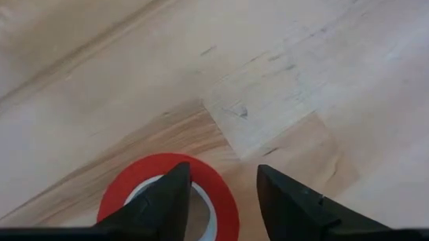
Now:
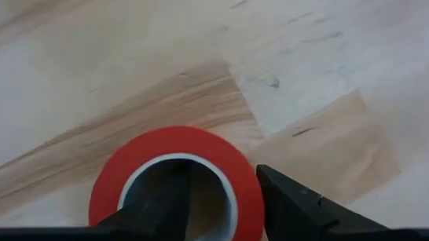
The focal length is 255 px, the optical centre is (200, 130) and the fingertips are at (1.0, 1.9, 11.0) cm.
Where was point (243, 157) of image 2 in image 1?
[220, 178]
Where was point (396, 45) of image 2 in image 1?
[344, 71]
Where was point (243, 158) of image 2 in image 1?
[221, 179]
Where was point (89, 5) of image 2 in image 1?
[85, 65]
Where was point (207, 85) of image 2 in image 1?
[187, 121]
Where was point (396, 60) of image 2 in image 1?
[346, 83]
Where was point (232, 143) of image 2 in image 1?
[212, 166]
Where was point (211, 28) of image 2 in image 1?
[186, 73]
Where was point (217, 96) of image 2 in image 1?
[196, 129]
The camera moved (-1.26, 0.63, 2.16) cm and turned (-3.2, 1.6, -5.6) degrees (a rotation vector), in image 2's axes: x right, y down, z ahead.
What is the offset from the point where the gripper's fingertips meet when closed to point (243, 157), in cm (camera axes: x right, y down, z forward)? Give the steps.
Match in image 1: (220, 178)
Lens distortion: small
Without the rotation = (220, 178) rotated by (3.2, -1.6, 5.6) degrees = (209, 165)
Disparity in x = 209 - 243 = -34 px
Pixels from centre = 209 - 200 = 9 px
Depth = (focal length · move right - pixels from centre · move ahead) / disparity = (255 · (-1.26) - 9 · 2.16) / (-34) = (-321.3 - 19.44) / (-34) = -340.74 / (-34) = 10.0 cm
Right of the camera = (x - centre x) · depth / focal length = (243 - 200) · 10.0 / 255 = 1.7 cm
Down from the camera = (y - centre y) · depth / focal length = (157 - 130) · 10.0 / 255 = 1.1 cm
Offset = (right, down, depth) - fingertips = (1.7, 1.1, 10.0) - (1.0, 1.9, 11.0) = (0.7, -0.8, -1.0) cm
Is that point where the fingertips would close? maybe
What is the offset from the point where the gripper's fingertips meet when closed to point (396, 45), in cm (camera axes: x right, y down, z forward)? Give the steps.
Match in image 1: (344, 71)
Lens distortion: small
Without the rotation = (344, 71) rotated by (3.2, -1.6, 5.6) degrees = (342, 71)
Disparity in x = 342 - 396 = -54 px
Pixels from centre = 342 - 200 = 142 px
Depth = (focal length · move right - pixels from centre · move ahead) / disparity = (255 · (-1.26) - 142 · 2.16) / (-54) = (-321.3 - 306.72) / (-54) = -628.02 / (-54) = 11.6 cm
Right of the camera = (x - centre x) · depth / focal length = (396 - 200) · 11.6 / 255 = 8.9 cm
Down from the camera = (y - centre y) · depth / focal length = (45 - 130) · 11.6 / 255 = -3.9 cm
Offset = (right, down, depth) - fingertips = (8.9, -3.9, 11.6) - (1.0, 1.9, 11.0) = (7.9, -5.8, 0.6) cm
Is that point where the fingertips would close? no
